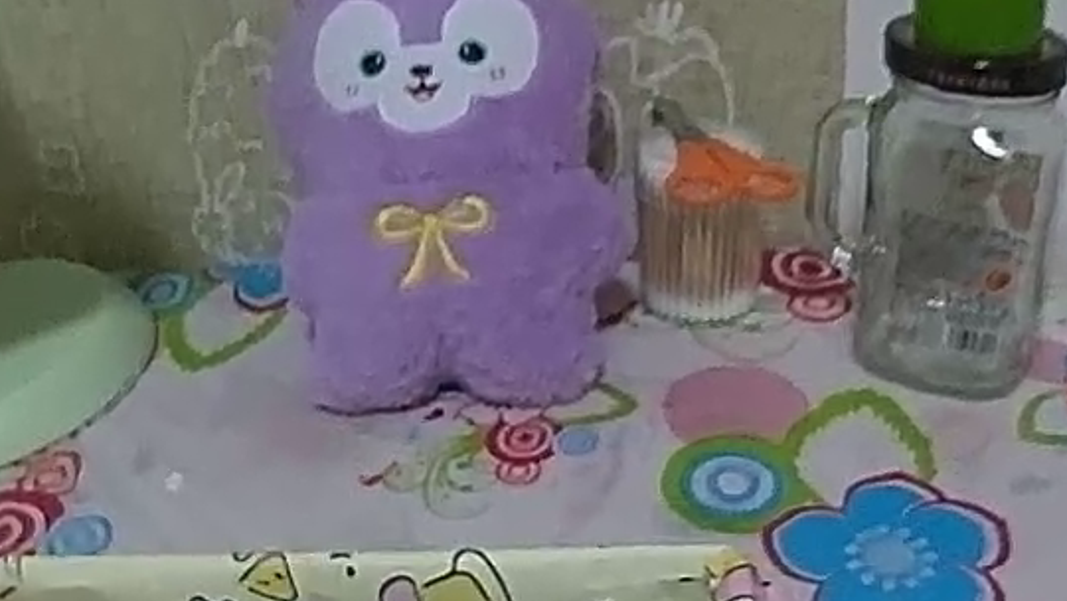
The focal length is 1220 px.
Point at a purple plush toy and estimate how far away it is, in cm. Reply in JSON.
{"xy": [459, 238], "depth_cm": 45.7}
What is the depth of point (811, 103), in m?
0.553
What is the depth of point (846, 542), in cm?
39.8
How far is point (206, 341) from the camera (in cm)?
55.1
